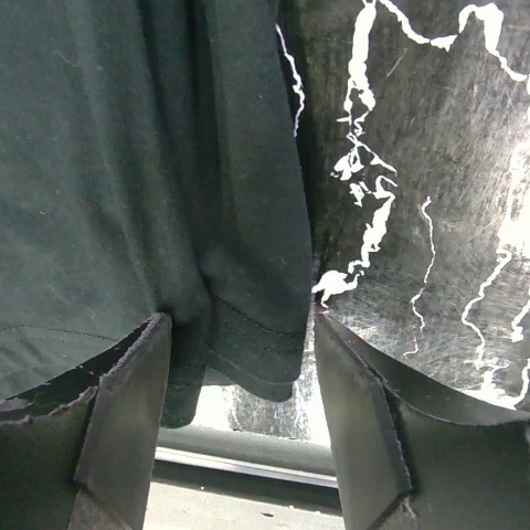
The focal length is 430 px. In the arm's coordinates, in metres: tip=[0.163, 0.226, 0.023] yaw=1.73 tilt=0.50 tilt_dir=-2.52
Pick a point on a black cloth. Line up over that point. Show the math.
Black cloth: at (95, 171)
Where the gripper would land: (242, 324)
Error right in the picture: about -0.047 m
Error up in the picture: about 0.051 m
Picture right, in the arm's axes = (cos(yaw), sin(yaw)) = (cos(1.73), sin(1.73)) = (-0.159, 0.987)
Picture up, in the arm's axes = (-sin(yaw), cos(yaw)) = (-0.987, -0.159)
Move = error right * picture right + error up * picture up = -0.047 * (-0.159, 0.987) + 0.051 * (-0.987, -0.159) = (-0.043, -0.054) m
Target = tip + move = (0.163, 0.226) + (-0.043, -0.054) = (0.120, 0.172) m
Distance to move = sqrt((-0.043)^2 + (-0.054)^2) = 0.069 m
Already lined up (within 0.02 m)? 0.069 >= 0.02, so no
